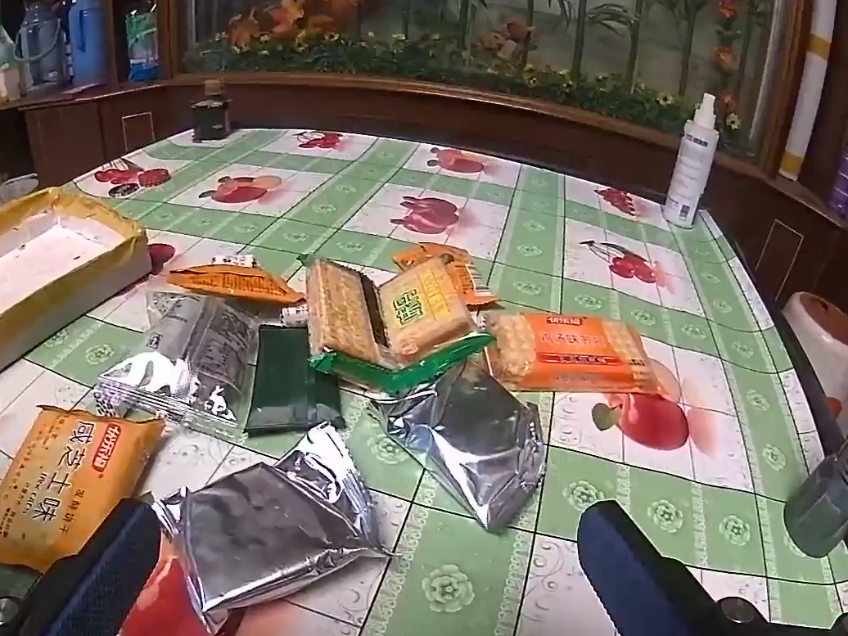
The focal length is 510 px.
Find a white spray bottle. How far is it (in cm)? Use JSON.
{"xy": [696, 154], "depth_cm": 46.2}
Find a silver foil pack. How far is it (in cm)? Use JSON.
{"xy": [259, 534], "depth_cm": 18.5}
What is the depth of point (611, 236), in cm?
47.4
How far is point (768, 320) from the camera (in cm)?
35.0
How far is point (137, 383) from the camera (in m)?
0.25
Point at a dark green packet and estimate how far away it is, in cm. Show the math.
Location: (291, 394)
Opposite edges: (254, 379), (336, 379)
Size in pixels = 336 - 254 = 82 px
True size ≈ 4.5 cm
Depth = focal length · true size / size in pixels = 510 · 4.5 / 82 = 28.0 cm
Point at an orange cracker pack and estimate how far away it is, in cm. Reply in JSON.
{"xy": [541, 353], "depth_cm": 28.7}
